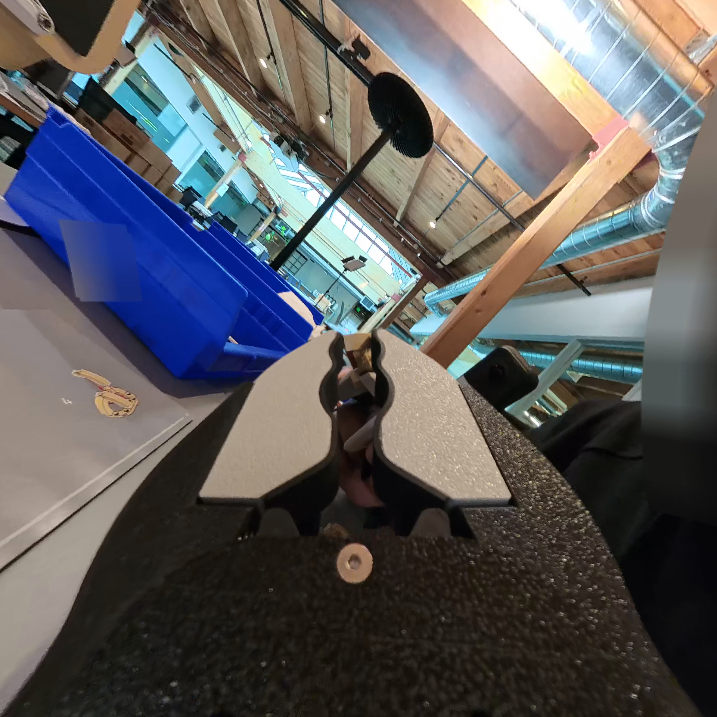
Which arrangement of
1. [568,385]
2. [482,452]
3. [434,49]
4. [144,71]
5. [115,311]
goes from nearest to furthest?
[482,452] < [115,311] < [434,49] < [568,385] < [144,71]

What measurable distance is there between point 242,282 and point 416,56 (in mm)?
2417

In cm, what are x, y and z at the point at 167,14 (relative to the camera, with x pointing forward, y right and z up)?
(482.6, -305.9, 552.7)

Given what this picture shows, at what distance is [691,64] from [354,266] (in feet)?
10.222

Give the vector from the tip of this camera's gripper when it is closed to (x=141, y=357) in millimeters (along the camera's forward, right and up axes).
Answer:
(116, -186, -10)

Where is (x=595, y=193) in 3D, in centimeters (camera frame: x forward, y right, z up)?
(174.6, 137.3, 95.9)

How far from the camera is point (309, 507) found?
0.236 ft

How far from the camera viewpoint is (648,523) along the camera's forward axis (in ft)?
0.777

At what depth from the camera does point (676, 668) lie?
0.175m

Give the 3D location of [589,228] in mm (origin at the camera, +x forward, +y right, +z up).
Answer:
(2215, 1701, 956)

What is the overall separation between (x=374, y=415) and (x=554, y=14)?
7.038 feet

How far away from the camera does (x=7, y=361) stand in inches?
6.30

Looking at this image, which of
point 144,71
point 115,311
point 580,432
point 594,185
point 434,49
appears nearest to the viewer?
point 115,311

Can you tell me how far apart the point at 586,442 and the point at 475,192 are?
4.536 metres

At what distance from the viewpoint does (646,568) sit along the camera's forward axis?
218 millimetres

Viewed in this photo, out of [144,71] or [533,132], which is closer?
[533,132]

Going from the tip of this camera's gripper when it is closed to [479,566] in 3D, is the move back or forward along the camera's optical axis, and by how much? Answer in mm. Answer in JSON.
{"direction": "back", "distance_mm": 94}

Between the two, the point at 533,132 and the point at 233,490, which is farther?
the point at 533,132

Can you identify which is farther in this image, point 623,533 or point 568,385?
point 568,385

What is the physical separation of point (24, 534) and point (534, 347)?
484.9 centimetres

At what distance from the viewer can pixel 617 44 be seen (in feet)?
4.343

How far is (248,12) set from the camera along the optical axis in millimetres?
4090

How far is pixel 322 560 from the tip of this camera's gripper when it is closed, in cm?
10.3

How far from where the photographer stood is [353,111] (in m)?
3.979

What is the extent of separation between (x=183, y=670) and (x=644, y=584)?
0.306 meters

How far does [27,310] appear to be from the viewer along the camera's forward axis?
201 millimetres

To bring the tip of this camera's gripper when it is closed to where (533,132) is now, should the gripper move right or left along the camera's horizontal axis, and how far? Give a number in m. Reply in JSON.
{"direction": "right", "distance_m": 1.141}
